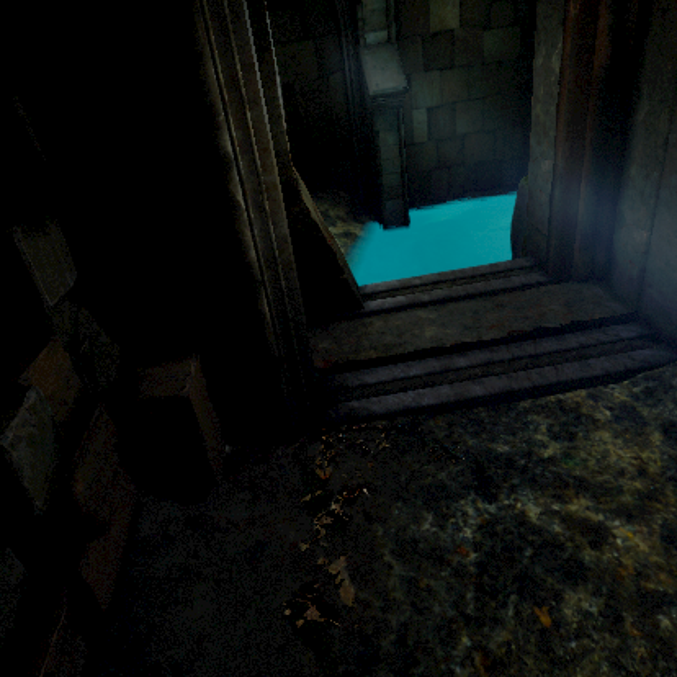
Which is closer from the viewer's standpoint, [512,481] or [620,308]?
[512,481]

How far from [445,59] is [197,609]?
10467 millimetres

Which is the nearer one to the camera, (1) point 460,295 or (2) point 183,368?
(2) point 183,368

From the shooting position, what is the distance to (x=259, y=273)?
8.81 feet

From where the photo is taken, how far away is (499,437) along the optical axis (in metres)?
3.21

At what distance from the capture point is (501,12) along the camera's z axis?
965 cm

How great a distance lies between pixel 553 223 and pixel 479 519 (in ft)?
8.83

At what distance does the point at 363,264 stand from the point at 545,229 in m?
5.28

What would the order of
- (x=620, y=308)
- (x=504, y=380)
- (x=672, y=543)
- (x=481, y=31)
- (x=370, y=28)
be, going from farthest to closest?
(x=481, y=31)
(x=370, y=28)
(x=620, y=308)
(x=504, y=380)
(x=672, y=543)

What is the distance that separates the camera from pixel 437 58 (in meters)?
9.96

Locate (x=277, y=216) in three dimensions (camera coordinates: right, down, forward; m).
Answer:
(-0.32, -0.64, 2.70)

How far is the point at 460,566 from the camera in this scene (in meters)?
2.52

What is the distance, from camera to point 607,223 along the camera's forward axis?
4.09m

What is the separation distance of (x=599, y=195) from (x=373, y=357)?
2.14 metres

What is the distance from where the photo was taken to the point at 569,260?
14.7 ft

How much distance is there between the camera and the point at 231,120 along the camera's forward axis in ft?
7.59

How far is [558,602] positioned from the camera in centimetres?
234

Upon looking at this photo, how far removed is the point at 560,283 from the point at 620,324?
826mm

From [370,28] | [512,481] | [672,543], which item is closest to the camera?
[672,543]

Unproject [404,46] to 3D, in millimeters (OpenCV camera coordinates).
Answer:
(1285, -5655, 9780)

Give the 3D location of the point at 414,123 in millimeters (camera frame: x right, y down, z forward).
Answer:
(1578, -4465, 10571)

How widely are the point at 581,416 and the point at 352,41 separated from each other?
342 inches

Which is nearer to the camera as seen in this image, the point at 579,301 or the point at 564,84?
the point at 564,84
